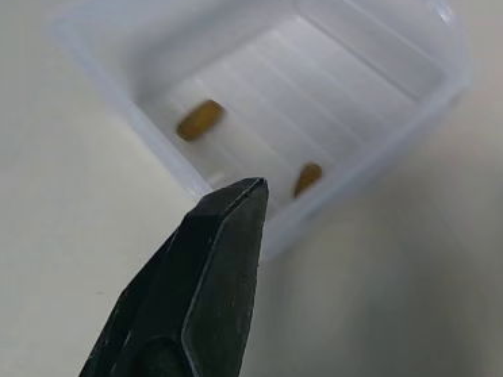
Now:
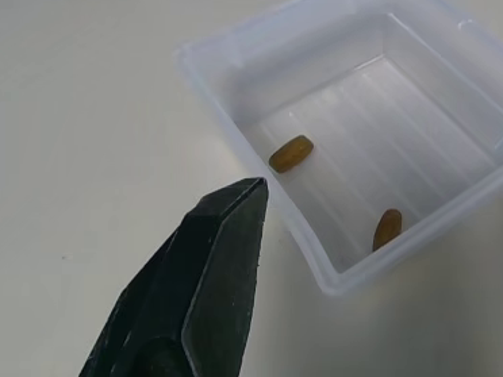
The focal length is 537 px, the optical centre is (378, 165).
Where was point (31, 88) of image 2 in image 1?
out of view
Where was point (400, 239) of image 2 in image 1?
[317, 190]
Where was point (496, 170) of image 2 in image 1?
[416, 110]
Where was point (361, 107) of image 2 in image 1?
[272, 65]
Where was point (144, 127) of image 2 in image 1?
[43, 115]
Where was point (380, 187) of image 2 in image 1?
[297, 142]
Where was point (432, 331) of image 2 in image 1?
[360, 280]
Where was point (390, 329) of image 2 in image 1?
[316, 283]
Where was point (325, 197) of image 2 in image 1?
[239, 160]
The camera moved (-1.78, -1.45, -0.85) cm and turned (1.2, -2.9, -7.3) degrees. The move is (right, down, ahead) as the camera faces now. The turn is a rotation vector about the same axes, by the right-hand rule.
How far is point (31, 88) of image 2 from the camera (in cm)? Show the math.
Match in image 1: out of view, so can't triangulate
Estimated depth ~ 23.1 cm
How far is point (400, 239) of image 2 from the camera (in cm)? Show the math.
Match in image 1: (317, 190)
Lens distortion: small
Without the rotation = (317, 190) rotated by (-1.2, 2.9, 7.3) degrees = (341, 195)
Disparity in x = 341 - 400 = -59 px
Pixels from centre = 341 - 378 = -37 px
Depth = (focal length * move right - pixels from centre * move ahead) / disparity = (537 * (-1.78) - (-37) * (-0.85)) / (-59) = (-955.86 - 31.45) / (-59) = -987.31 / (-59) = 16.7 cm
